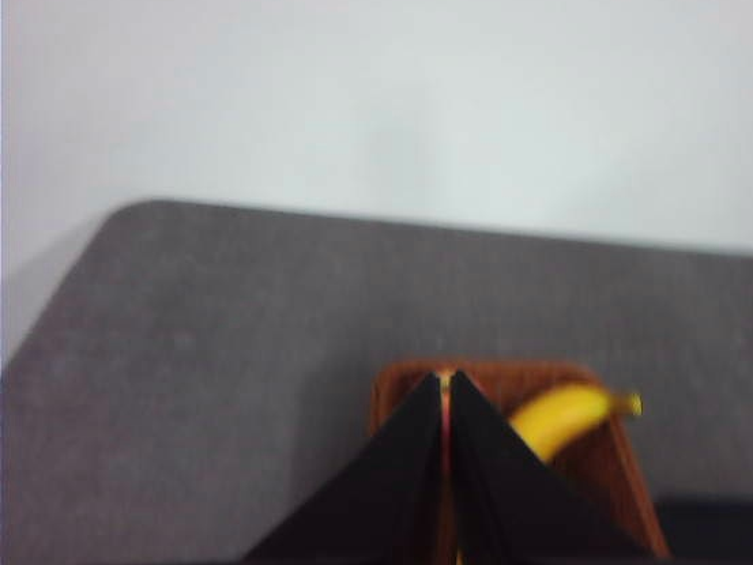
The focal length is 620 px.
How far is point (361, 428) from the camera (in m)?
0.53
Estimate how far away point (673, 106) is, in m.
0.70
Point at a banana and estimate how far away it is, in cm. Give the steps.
Position in the image: (569, 410)
Edges: (563, 386), (586, 431)
Span in pixels = √((586 − 563)² + (431 − 386)²) = 51 px
Real span ≈ 3.8 cm
Depth = focal length × real span ÷ span in pixels = 620 × 3.8 ÷ 51 = 46.2 cm
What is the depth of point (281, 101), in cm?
66.9
